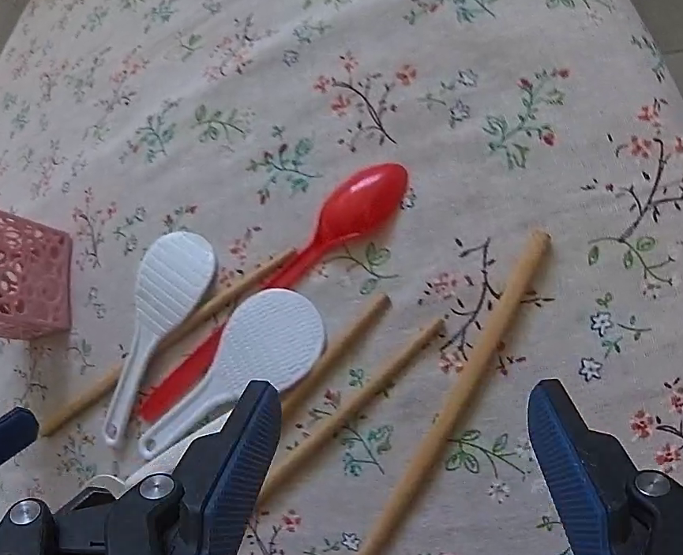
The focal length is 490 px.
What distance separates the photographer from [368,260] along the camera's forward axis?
0.214 meters

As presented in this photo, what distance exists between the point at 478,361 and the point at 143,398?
188 millimetres

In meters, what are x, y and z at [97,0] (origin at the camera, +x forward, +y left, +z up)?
(0.387, 0.257, 0.272)

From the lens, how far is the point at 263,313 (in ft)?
0.738

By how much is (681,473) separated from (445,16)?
0.238 m

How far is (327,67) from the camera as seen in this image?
0.242 m

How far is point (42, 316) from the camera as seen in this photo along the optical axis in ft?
0.907

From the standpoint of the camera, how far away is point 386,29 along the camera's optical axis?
0.230 metres

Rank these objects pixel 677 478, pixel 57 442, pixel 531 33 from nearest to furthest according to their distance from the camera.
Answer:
pixel 677 478
pixel 531 33
pixel 57 442

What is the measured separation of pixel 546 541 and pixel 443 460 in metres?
0.056

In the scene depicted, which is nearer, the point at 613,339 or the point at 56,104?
the point at 613,339

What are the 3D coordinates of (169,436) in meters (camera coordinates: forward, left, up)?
(0.245, 0.096, -0.087)

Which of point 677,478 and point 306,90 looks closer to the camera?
point 677,478

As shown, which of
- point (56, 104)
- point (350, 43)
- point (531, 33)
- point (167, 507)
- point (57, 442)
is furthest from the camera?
point (56, 104)

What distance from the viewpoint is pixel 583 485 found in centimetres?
7.4

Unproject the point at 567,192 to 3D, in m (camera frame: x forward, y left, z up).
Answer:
(0.182, -0.092, 0.035)

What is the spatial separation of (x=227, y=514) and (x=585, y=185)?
0.176 m

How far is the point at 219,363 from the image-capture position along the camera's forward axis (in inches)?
9.15

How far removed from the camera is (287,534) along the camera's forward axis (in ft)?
0.687

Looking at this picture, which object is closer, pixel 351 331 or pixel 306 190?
pixel 351 331

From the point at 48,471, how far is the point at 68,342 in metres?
0.102

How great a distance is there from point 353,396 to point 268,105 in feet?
0.528

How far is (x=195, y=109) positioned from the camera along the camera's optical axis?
0.278m
